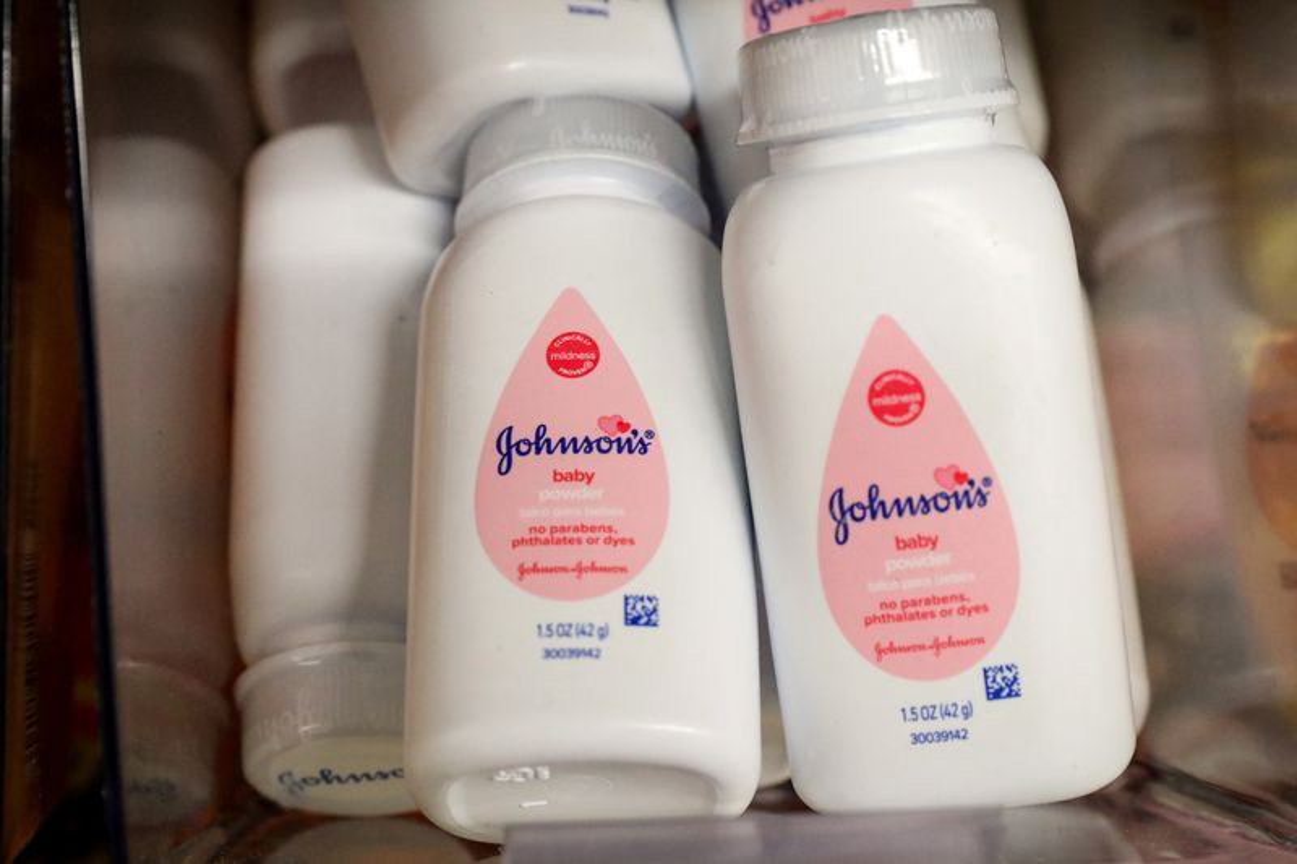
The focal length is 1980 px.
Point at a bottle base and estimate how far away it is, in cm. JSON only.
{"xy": [573, 798], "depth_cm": 28.4}
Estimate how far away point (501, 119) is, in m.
0.305
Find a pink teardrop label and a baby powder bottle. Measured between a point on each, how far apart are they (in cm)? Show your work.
Pink teardrop label: pixel (913, 521), depth ≈ 27.7 cm
Baby powder bottle: pixel (920, 428), depth ≈ 27.8 cm
Gap across the image ≈ 1.3 cm
Depth gap = 27.8 - 27.7 = 0.1 cm
Straight-line distance = sqrt(gap across the image^2 + depth gap^2) = sqrt(1.3^2 + 0.1^2) = 1.3 cm
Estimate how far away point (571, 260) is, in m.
0.289
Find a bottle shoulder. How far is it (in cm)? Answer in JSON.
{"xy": [907, 200], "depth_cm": 27.6}
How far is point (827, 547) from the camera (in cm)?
28.0
